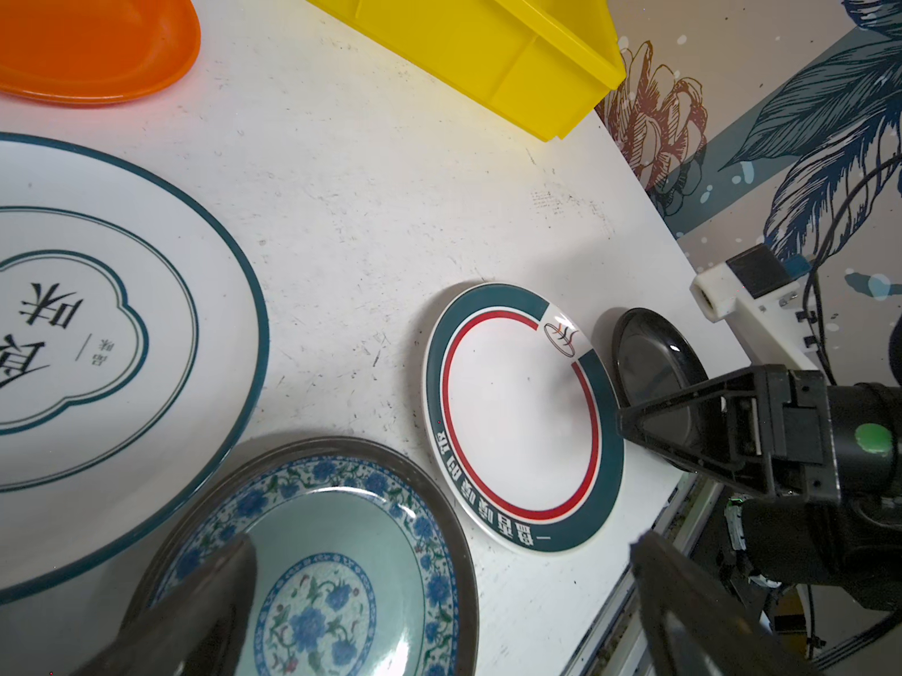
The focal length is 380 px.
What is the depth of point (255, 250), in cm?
22.9
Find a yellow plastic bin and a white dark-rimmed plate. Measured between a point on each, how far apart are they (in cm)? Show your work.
Yellow plastic bin: at (530, 55), depth ≈ 36.4 cm
White dark-rimmed plate: at (84, 320), depth ≈ 17.2 cm
Gap in the image plane ≈ 34.4 cm
Depth gap = 36.4 - 17.2 = 19.2 cm
Distance = √(gap in the image plane² + depth gap²) = √(34.4² + 19.2²) = 39.4 cm
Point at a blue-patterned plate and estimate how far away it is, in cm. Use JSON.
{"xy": [363, 601], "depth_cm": 18.6}
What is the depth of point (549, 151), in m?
0.454
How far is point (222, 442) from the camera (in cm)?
17.0
